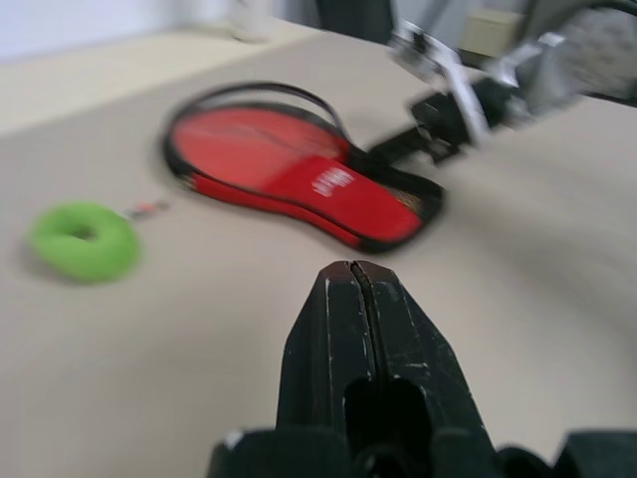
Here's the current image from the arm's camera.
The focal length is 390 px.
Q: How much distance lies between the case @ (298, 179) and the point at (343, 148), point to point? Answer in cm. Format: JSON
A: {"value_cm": 8.4}
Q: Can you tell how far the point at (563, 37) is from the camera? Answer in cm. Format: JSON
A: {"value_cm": 28.6}
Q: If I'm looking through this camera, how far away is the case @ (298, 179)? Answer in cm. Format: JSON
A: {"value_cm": 32.7}
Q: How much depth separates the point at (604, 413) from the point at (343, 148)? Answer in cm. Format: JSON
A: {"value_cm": 17.4}
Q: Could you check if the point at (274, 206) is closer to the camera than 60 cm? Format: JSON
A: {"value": true}
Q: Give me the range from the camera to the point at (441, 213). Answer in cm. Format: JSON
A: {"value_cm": 34.5}
